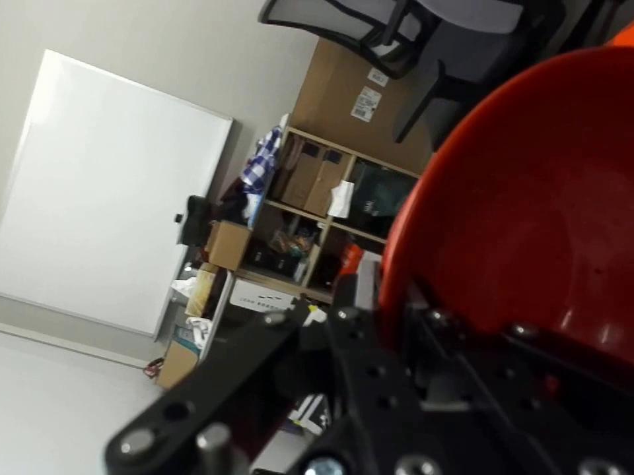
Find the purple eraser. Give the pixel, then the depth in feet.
I can't answer that: there isn't a purple eraser in the photo.
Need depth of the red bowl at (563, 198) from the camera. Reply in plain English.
0.7 feet, roughly.
